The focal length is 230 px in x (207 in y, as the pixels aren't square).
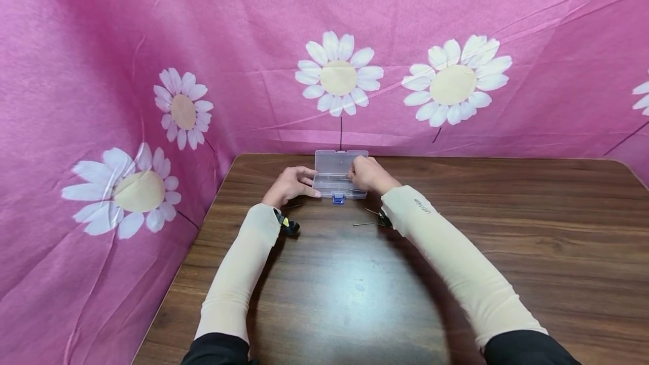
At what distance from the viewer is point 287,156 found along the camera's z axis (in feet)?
2.323

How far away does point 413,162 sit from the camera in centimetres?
62.7

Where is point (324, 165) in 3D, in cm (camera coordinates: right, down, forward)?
(1.3, -5.0, 61.8)

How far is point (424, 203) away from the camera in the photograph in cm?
38.9

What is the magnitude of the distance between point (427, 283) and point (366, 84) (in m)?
0.466

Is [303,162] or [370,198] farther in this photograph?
[303,162]

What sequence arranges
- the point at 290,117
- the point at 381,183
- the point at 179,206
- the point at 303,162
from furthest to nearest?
the point at 303,162
the point at 290,117
the point at 179,206
the point at 381,183

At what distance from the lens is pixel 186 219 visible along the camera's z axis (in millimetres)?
506

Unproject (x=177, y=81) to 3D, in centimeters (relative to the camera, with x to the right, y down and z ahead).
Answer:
(-29.1, -22.9, 47.8)

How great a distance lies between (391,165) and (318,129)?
226 mm

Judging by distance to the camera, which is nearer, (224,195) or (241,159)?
(224,195)

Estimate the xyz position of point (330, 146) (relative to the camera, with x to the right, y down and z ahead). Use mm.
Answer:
(30, -109, 638)

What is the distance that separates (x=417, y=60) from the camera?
1.483 feet

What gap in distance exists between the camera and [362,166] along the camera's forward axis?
1.604 feet

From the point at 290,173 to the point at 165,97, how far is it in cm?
29.1

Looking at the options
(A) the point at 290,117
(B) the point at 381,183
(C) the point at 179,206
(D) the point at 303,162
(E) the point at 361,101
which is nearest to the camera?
(B) the point at 381,183

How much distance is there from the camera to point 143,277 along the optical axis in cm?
43.0

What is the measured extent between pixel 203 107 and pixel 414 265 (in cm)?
61.6

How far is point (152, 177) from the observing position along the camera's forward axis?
38.7 centimetres

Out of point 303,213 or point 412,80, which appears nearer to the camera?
point 412,80

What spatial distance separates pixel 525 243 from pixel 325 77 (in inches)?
21.98

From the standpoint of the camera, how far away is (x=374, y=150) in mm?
635

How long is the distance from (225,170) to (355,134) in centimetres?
39.5
